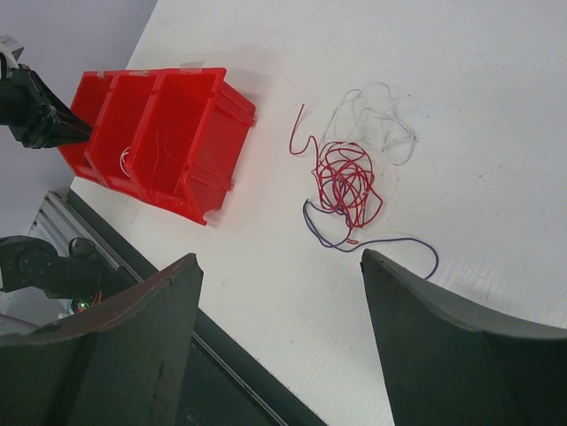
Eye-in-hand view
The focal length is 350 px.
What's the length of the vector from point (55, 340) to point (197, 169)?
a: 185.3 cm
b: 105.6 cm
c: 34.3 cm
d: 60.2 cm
c
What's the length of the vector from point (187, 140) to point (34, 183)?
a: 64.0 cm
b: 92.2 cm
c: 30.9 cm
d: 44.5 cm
d
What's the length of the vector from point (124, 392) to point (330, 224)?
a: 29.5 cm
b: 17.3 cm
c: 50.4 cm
a
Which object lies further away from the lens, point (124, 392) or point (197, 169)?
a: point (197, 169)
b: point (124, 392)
a
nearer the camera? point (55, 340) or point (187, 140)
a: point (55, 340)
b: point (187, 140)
a
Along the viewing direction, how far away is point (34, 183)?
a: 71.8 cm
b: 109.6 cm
a
